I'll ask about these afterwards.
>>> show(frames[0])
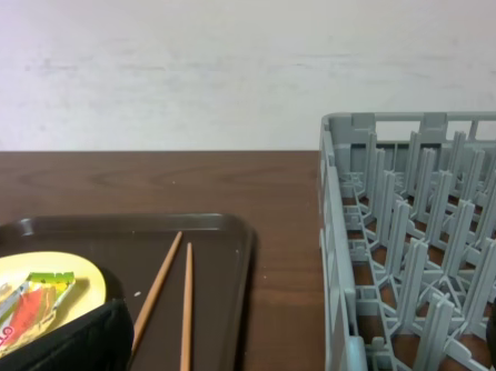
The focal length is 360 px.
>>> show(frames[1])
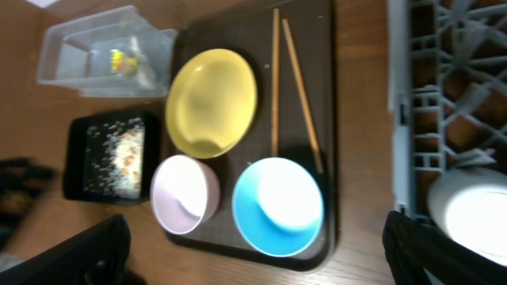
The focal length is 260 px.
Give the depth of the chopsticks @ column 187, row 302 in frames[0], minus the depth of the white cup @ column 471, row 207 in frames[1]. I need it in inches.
4.6

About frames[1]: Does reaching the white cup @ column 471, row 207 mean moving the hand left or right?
right

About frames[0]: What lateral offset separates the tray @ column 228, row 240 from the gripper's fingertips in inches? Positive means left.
3.3

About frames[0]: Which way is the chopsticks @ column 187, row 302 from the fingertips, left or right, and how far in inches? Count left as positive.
4.0

